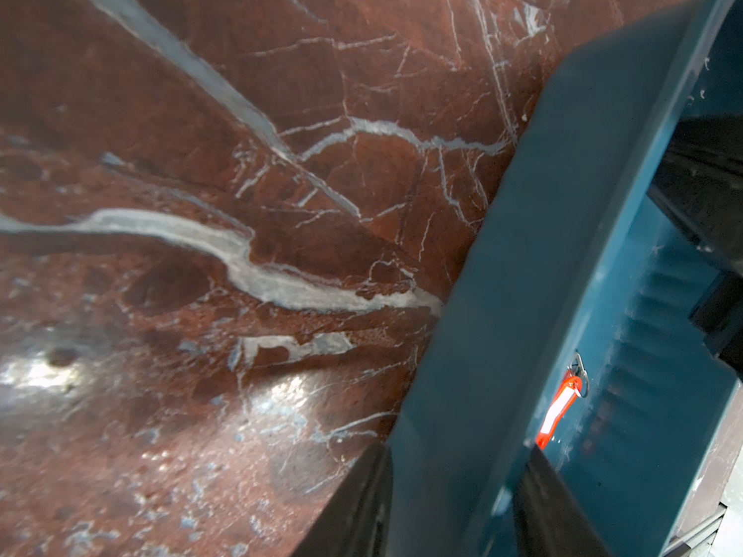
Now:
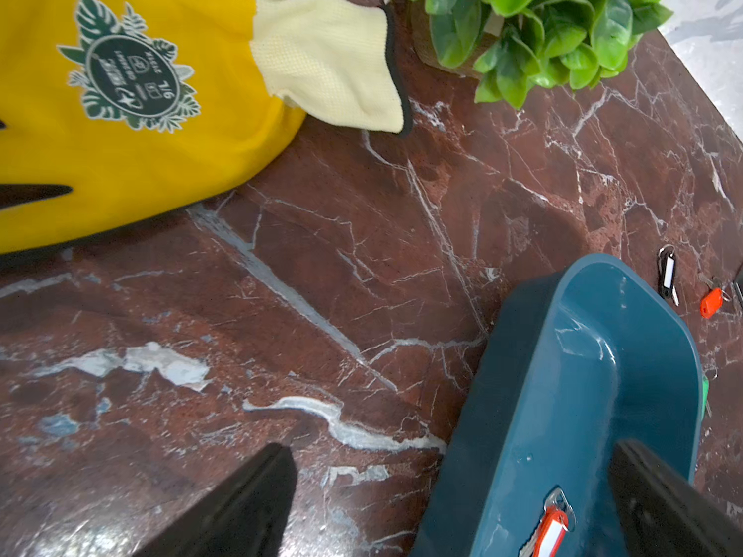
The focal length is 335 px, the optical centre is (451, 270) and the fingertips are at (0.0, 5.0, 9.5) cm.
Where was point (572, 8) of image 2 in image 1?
out of view
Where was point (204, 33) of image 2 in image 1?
out of view
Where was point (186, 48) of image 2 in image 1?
out of view
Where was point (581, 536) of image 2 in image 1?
[592, 400]
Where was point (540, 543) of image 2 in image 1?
[548, 410]
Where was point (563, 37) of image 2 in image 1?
out of view
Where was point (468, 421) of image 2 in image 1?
[483, 265]
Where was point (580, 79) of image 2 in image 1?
out of view
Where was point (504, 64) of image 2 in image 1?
out of view
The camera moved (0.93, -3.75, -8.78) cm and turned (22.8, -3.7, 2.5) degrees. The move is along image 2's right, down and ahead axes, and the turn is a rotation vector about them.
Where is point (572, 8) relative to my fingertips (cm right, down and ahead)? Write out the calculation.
Same point in image 1: out of view, so can't triangulate
Depth by eye ≈ 13.1 cm
Right of the camera ≈ 4.8 cm
Down from the camera ≈ -9.6 cm
From the fingertips = (right, down, depth) - fingertips = (4.8, -9.6, 13.1) - (0.0, 5.0, 9.5) = (4.8, -14.6, 3.6) cm
Would the fingertips close on that exact spot? no
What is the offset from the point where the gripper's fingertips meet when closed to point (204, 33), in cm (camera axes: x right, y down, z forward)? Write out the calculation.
Same point in image 1: out of view, so can't triangulate
Depth by eye ≈ 14.5 cm
Right of the camera ≈ -10.7 cm
Down from the camera ≈ -9.7 cm
From the fingertips = (right, down, depth) - fingertips = (-10.7, -9.7, 14.5) - (0.0, 5.0, 9.5) = (-10.7, -14.7, 5.0) cm
Would the fingertips close on that exact spot? no
